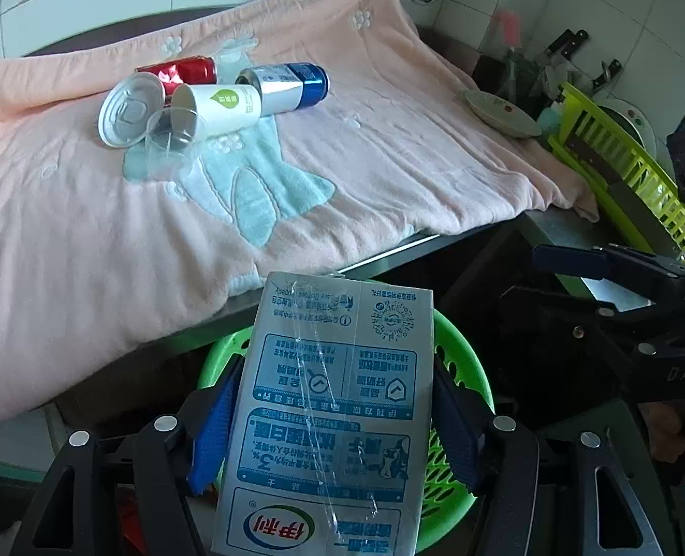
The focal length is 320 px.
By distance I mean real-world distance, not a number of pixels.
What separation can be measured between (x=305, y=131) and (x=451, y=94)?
0.41 meters

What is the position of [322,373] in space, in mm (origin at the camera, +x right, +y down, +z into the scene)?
(-6, 30, 99)

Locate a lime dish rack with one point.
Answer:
(617, 165)

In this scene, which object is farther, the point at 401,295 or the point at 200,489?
the point at 401,295

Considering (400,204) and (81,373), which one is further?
(400,204)

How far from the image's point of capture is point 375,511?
0.248ft

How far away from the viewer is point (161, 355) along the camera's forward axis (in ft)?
0.60

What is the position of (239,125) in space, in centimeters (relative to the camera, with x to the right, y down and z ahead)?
(-11.0, -16.4, 30.3)

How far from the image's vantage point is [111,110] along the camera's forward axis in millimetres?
268

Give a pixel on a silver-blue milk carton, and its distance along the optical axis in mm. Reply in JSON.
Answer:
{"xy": [328, 424], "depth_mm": 90}

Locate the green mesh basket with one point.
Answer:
(457,367)

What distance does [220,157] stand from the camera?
29.3cm

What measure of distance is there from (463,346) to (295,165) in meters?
0.25

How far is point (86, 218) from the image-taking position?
0.21 meters

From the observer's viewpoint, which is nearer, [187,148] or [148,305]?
[148,305]

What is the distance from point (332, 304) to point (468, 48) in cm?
81.1

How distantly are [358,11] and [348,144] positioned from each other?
1.248 ft

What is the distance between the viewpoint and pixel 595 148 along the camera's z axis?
39.8 cm

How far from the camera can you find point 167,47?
0.38 m

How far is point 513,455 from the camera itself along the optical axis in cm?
6.1
